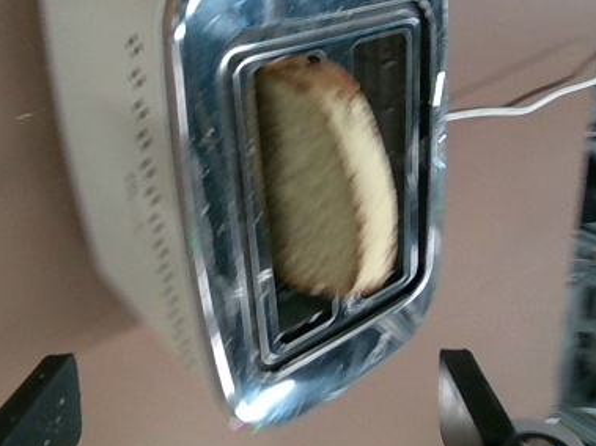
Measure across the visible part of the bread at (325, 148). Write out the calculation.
Real size ≈ 10.5 cm
Endpoints: (316, 56), (341, 299)
Size in the image = sqrt((341 - 316)^2 + (299 - 56)^2) = 244 px
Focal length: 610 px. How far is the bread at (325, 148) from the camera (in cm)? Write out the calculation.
Distance = focal length * real size / size in the image = 610 * 10.5 / 244 = 26.2 cm
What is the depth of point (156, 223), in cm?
27.1
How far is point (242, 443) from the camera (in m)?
0.557
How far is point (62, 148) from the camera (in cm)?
38.0
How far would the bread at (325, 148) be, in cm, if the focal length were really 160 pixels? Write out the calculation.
Distance = focal length * real size / size in the image = 160 * 10.5 / 244 = 6.9 cm
